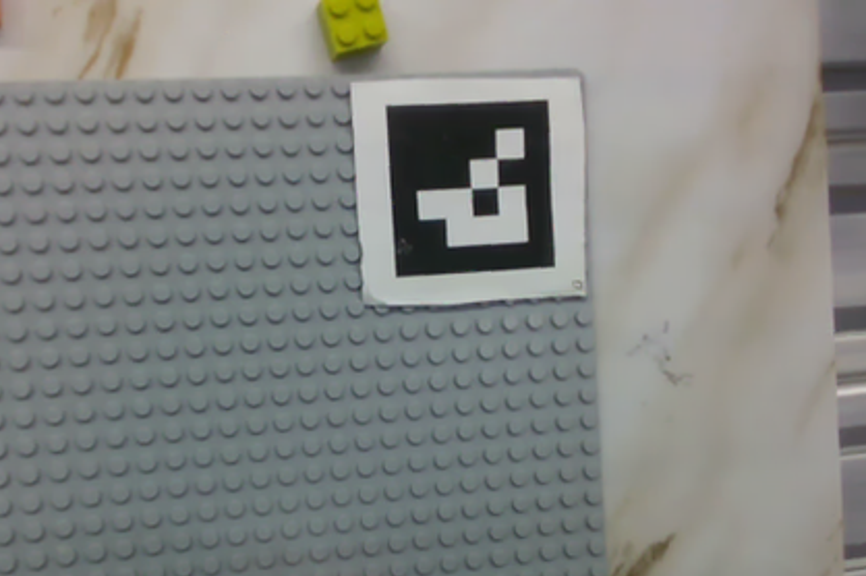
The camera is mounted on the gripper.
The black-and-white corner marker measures 7.0 cm across.
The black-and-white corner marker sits 28.0 cm from the camera.
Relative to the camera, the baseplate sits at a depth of 26.2 cm.
